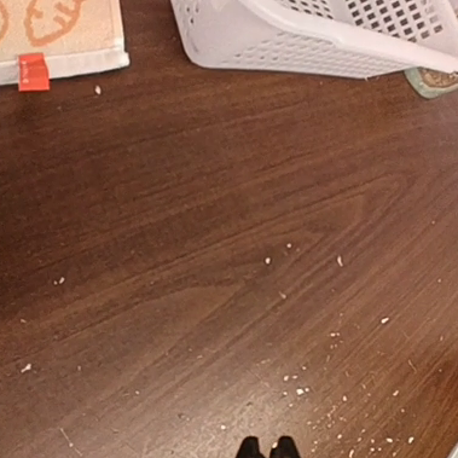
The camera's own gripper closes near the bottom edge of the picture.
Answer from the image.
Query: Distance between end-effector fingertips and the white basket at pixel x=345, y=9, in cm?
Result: About 40.2 centimetres
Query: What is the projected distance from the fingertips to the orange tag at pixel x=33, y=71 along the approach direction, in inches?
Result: About 4.9 inches
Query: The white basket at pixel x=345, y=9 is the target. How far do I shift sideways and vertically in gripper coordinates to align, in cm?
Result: 7.8 centimetres right, then 15.5 centimetres up
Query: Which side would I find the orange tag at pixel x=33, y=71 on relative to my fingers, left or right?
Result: Left
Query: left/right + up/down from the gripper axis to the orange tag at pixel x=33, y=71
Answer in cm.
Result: 11.7 centimetres left, then 9.5 centimetres up
